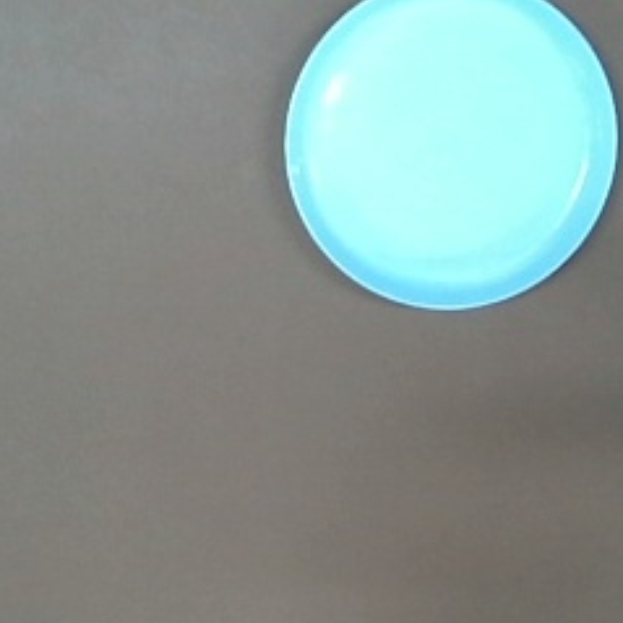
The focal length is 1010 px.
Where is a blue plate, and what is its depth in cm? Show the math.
Position in the image: (449, 126)
Edges: (285, 142), (616, 142)
Span in the image = 616 - 285 = 331 px
Physical span: about 18.6 cm
Depth = focal length * physical span / span in the image = 1010 * 18.6 / 331 = 56.8 cm
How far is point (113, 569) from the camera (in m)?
0.654
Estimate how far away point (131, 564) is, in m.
0.653
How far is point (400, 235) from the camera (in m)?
0.592
